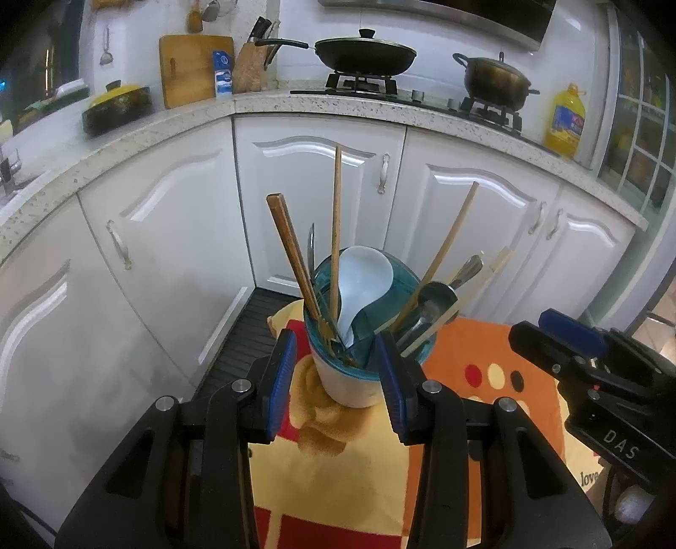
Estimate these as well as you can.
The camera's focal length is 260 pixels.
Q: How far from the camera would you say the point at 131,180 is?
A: 332 millimeters
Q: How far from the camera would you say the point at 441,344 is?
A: 341 millimeters
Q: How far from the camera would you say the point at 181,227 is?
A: 517 millimeters
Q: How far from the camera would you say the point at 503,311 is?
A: 788 millimeters
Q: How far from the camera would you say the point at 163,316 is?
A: 505 millimeters
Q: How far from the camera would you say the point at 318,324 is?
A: 219 millimeters
